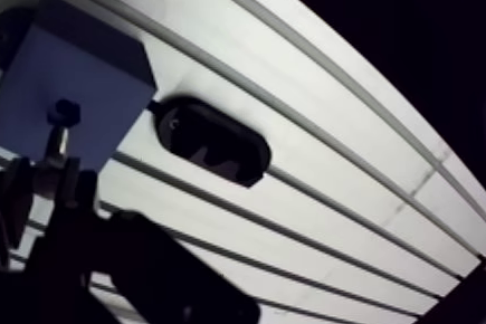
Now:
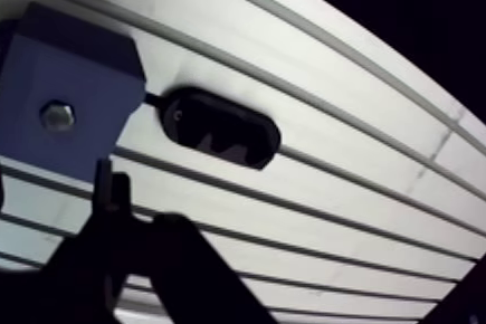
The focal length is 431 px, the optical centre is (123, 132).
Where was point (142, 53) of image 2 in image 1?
[151, 58]
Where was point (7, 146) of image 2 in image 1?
[7, 138]
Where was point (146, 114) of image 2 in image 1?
[143, 119]
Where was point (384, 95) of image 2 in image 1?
[376, 128]
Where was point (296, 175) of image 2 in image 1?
[280, 197]
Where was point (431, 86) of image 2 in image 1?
[421, 124]
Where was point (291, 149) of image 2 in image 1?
[279, 170]
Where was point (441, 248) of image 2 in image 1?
[409, 282]
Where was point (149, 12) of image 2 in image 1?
[160, 17]
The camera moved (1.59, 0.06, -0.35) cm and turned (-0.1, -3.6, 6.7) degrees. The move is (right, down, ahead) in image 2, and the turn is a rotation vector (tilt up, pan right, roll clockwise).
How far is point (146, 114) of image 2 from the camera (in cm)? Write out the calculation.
Match in image 1: (143, 119)
Lens distortion: small
Without the rotation = (143, 119) rotated by (0.1, 3.6, -6.7) degrees = (168, 114)
Shift in x = 168 - 146 = 22 px
Pixels from centre = 168 - 123 = 45 px
Depth = (focal length × move right - pixels from centre × move ahead) / shift = (431 × 1.59 - 45 × (-0.35)) / 22 = (685.29 - (-15.75)) / 22 = 701.04 / 22 = 31.9 cm
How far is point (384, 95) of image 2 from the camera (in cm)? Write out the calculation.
Match in image 1: (376, 128)
Lens distortion: too large to triangulate
Estimated depth ≈ 32.6 cm
